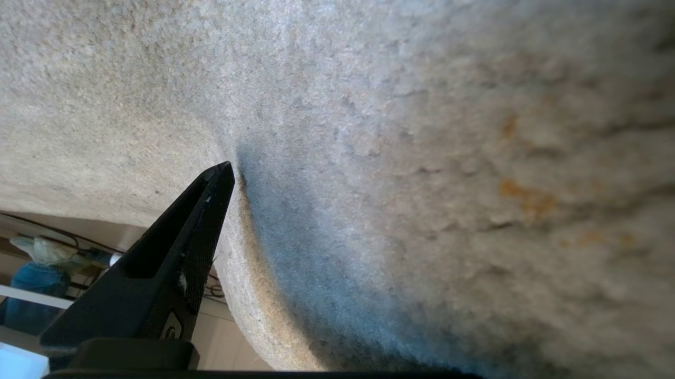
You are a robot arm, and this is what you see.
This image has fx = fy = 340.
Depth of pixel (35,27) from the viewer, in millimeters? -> 120 mm
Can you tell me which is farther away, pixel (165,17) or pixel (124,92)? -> Pixel (124,92)
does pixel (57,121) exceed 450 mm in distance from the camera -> No
